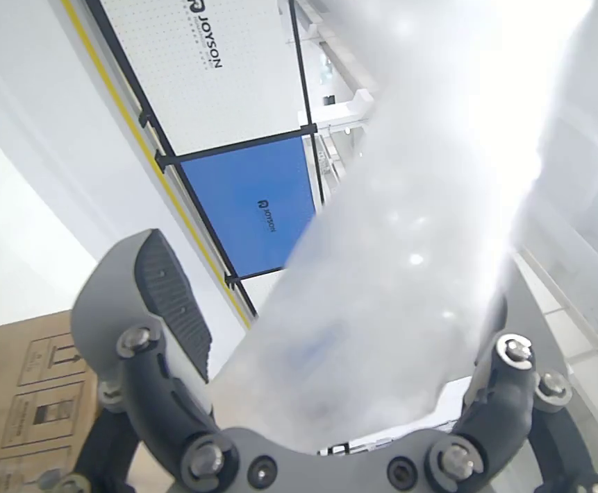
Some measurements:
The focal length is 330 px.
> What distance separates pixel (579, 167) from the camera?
The camera is 392.6 cm from pixel (579, 167).
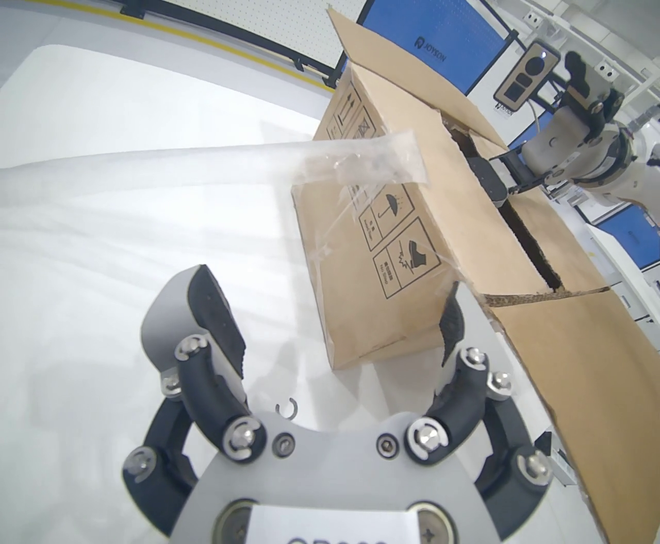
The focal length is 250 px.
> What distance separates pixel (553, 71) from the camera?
The camera is 22.6 cm from pixel (553, 71).
